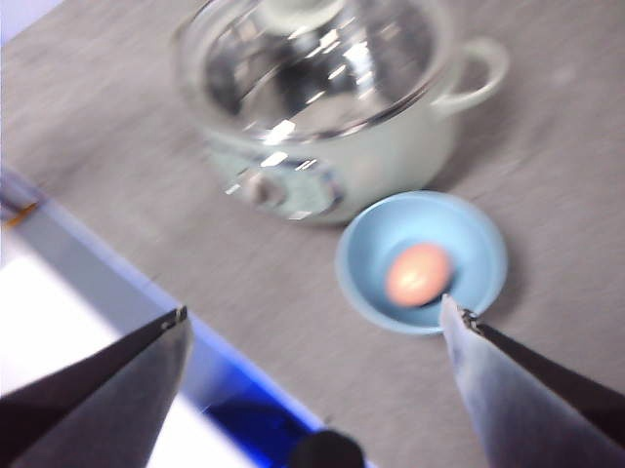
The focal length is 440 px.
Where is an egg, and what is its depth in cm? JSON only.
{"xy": [419, 274], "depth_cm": 35.0}
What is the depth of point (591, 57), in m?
0.469
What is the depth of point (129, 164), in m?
0.523
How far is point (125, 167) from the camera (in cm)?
52.1
